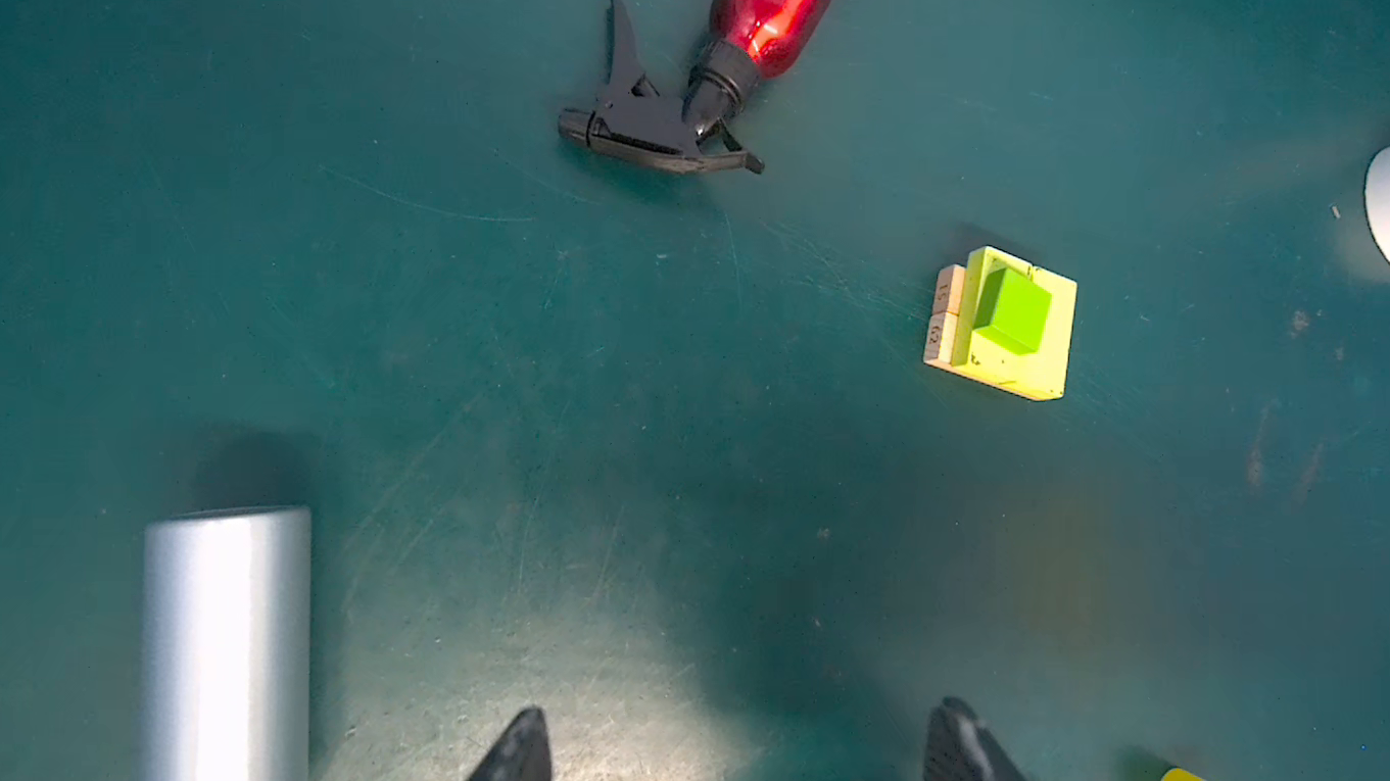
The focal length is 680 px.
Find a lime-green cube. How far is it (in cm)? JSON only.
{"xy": [1013, 310], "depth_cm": 33.7}
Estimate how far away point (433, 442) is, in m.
0.29
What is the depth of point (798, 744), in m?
0.32
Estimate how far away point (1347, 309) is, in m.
0.48
